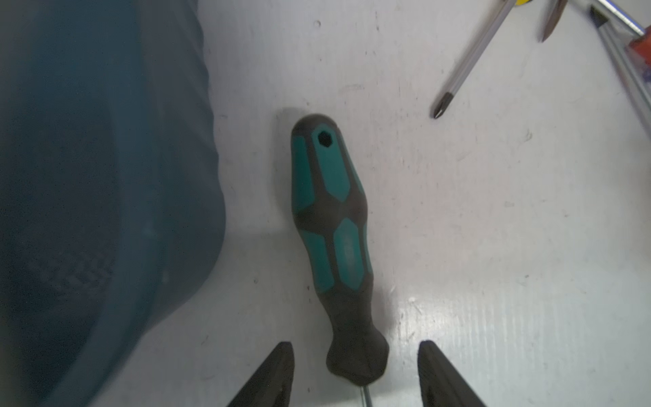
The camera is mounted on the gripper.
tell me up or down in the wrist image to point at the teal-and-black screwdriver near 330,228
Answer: Nudge it up.
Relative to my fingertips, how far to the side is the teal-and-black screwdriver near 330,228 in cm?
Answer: 0.4 centimeters to the left, more or less.
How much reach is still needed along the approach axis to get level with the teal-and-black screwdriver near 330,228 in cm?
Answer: Estimated 1.0 centimeters.
